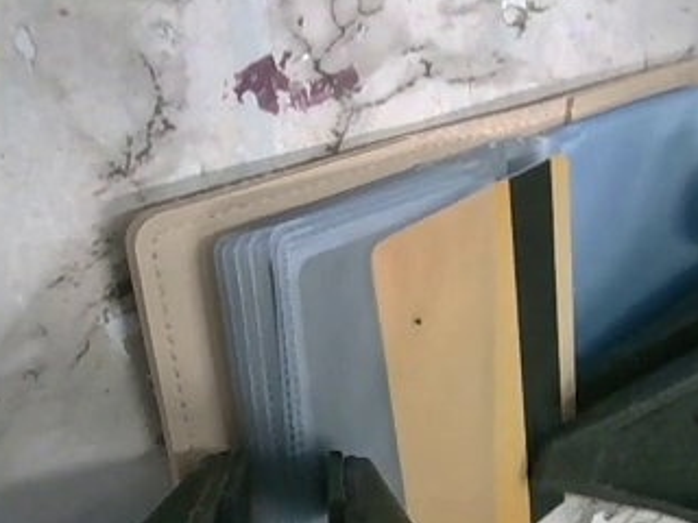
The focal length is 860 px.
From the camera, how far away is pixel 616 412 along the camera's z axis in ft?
0.595

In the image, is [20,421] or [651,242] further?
[651,242]

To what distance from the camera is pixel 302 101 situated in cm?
15.1

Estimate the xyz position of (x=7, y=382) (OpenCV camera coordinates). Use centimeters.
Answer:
(-5.2, 1.8, 12.6)

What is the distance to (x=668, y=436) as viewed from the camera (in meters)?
0.183

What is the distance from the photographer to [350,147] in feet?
0.522

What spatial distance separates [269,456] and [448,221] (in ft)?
0.170

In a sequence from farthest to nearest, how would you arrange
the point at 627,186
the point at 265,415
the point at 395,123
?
the point at 627,186 > the point at 395,123 > the point at 265,415

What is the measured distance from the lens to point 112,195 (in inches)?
5.19

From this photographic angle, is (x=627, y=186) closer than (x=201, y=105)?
No

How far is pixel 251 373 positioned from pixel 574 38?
10.5 centimetres

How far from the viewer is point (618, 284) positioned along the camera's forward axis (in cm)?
20.2

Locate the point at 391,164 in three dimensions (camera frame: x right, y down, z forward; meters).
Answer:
(0.008, -0.018, 0.164)

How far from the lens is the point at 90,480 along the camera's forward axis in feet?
0.453

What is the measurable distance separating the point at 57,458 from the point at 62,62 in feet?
0.199

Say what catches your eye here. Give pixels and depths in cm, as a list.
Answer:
- card holder (175, 303): 13.7 cm

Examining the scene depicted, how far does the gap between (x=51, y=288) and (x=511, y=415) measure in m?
0.097

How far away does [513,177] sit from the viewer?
164mm
